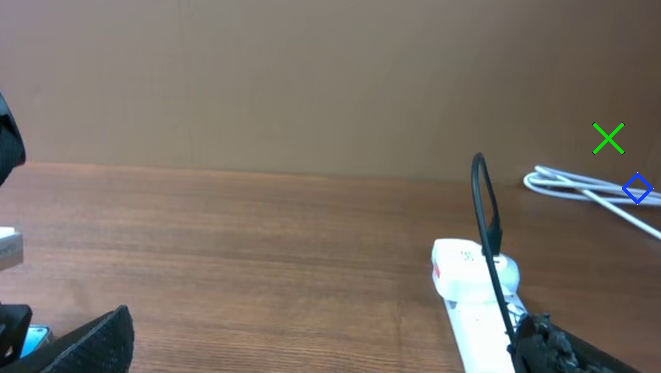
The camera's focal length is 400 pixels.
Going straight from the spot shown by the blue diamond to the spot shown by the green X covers 11.3 cm.
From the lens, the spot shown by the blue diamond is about 65.9 cm away.
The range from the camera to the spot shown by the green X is 62.3 cm.
